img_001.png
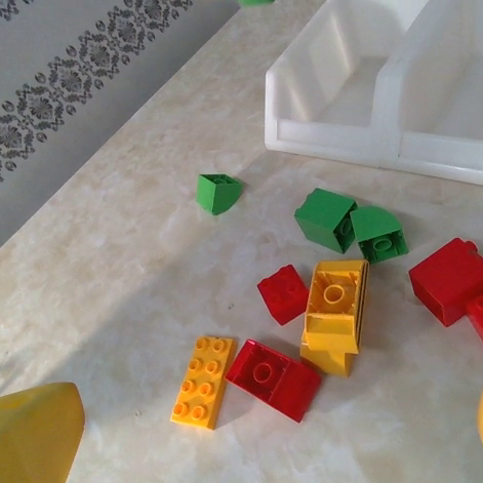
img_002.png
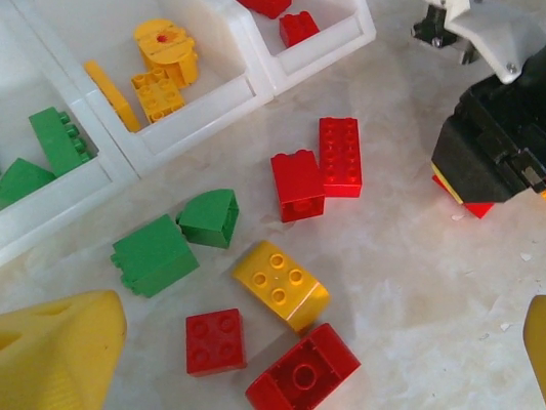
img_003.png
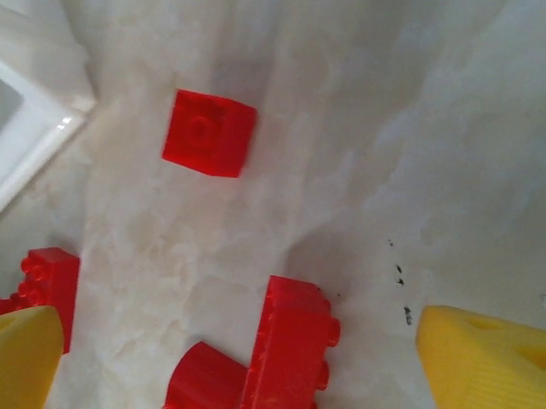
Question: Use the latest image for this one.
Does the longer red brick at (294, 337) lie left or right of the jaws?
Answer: Right for the longer red brick at (294, 337).

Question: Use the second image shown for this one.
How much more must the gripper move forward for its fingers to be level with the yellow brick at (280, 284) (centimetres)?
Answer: That'd be 13 centimetres.

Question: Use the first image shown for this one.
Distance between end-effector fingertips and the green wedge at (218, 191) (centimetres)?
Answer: That's about 31 centimetres.

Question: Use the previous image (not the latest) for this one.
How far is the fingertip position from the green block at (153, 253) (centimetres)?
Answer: About 19 centimetres from the green block at (153, 253).

